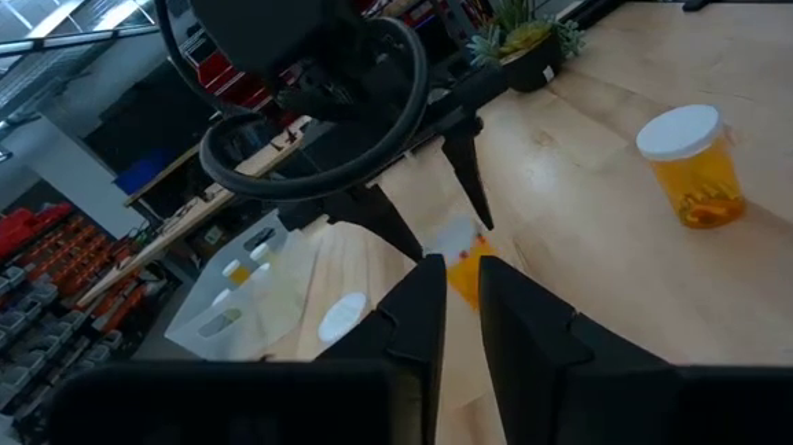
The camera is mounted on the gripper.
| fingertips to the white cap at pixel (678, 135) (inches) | 8.1 |
